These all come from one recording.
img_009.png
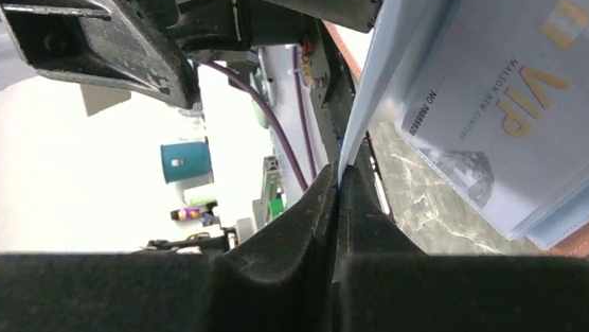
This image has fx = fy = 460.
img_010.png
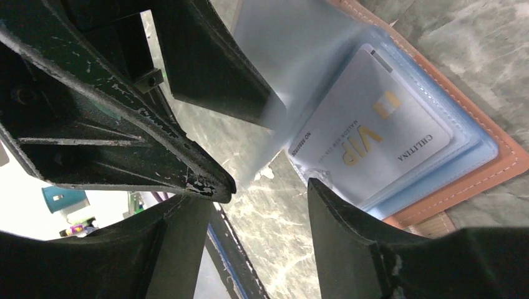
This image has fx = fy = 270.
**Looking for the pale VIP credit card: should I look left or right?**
right

